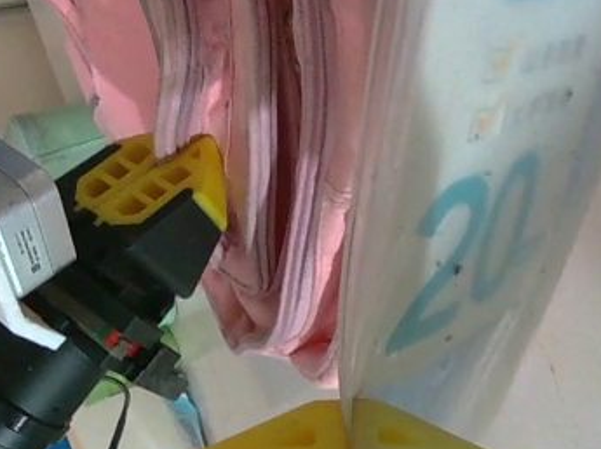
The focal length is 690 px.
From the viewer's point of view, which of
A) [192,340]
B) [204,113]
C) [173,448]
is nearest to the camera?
[204,113]

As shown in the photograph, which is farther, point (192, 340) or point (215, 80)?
point (192, 340)

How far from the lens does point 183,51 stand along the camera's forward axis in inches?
9.93

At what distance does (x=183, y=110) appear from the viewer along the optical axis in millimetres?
271

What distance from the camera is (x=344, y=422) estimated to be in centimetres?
8.4

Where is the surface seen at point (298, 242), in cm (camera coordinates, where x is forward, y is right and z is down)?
(26.1, 0.0, 0.7)

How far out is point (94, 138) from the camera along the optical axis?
67.9 cm

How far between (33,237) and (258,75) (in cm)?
9.0

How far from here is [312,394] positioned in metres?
0.485

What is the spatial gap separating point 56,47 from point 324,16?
0.700 meters

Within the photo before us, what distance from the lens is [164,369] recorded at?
284 millimetres

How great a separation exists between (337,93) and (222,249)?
12.3cm

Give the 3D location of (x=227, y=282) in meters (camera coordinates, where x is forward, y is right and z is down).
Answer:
(0.348, -0.036, 0.029)

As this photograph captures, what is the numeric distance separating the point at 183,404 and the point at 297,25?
0.650 meters

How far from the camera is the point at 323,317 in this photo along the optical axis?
0.305 metres

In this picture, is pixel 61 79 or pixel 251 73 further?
pixel 61 79

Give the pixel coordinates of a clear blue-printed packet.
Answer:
(516, 120)

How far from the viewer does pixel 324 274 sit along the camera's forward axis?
270mm
